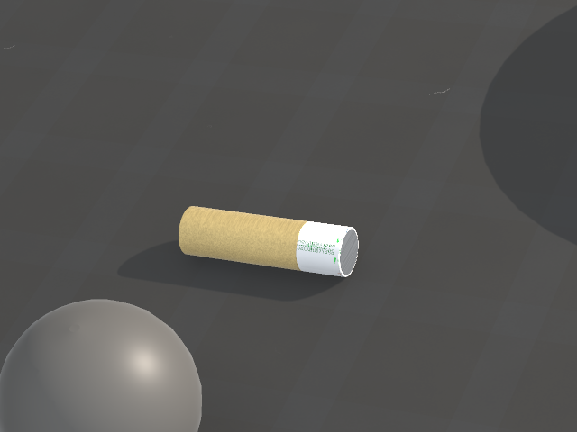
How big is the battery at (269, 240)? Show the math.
Real size ≈ 6.7 cm
Edges: (180, 228), (357, 253)
Size in pixels = sqrt((357 - 180)^2 + (253 - 228)^2) = 179 px
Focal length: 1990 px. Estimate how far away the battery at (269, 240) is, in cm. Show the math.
Depth = focal length * real size / size in pixels = 1990 * 6.7 / 179 = 74.5 cm
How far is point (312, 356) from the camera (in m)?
0.693
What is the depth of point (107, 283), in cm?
74.3
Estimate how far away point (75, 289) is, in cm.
74.4
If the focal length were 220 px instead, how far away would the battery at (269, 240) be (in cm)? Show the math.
Depth = focal length * real size / size in pixels = 220 * 6.7 / 179 = 8.2 cm
